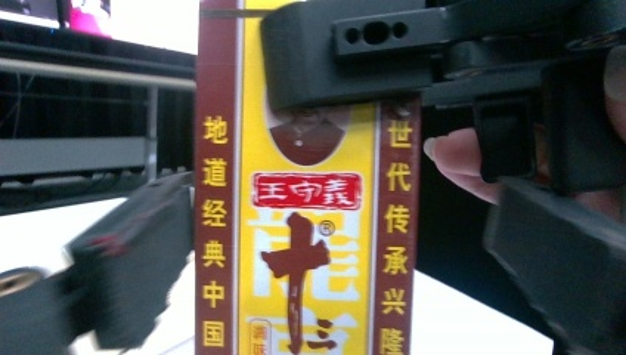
is the spot at <167, 124> behind the spot at <49, 82> depth-wise
(Y/N)
Answer: Y
Tell me how far into the scene the spot at <372, 45> sits, measured from the camera. Measure in feet. Digits only.
Answer: 0.2
Find out if the spot at <316, 172> is farther than 0.5 feet from the camera
(Y/N)
Answer: N
What depth would a depth sensor at the camera report for the spot at <55, 19>? Measure in feet. Digits only.
Answer: 4.1
Quick sanity check: the spot at <163, 52> more than 2.4 feet out from the camera? (Y/N)
Answer: Y
How far does the camera sit from the spot at <47, 129>? Measure in feet. Digits only.
Answer: 5.3
